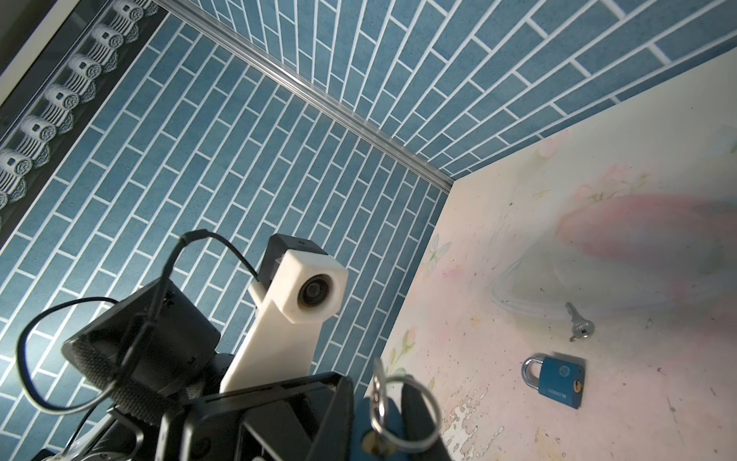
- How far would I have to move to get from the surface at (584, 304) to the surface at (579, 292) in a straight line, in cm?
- 1.6 centimeters
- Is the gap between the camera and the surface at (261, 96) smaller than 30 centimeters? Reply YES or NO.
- NO
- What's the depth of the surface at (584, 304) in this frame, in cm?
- 28.3 centimeters
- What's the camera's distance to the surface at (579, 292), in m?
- 0.294 meters
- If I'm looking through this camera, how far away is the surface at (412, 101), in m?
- 0.568 meters
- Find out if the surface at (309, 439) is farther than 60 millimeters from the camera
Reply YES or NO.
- YES
